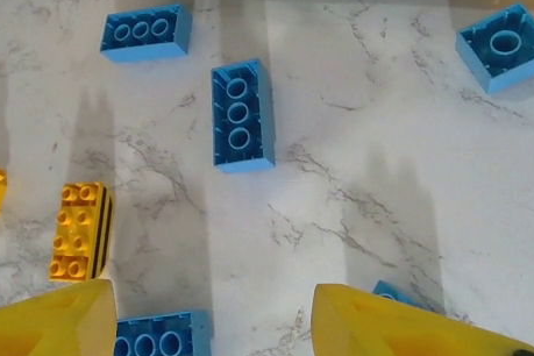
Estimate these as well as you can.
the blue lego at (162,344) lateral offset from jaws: Left by 1.1in
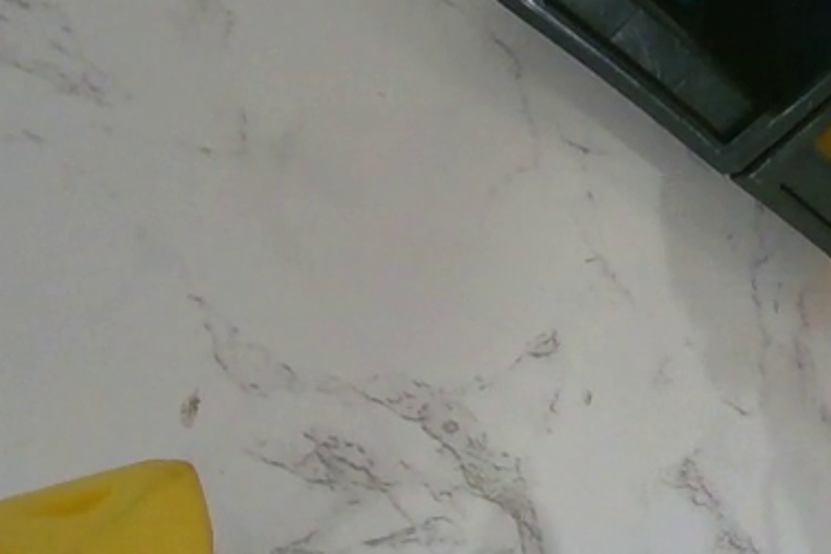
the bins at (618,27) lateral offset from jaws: Right by 0.9in
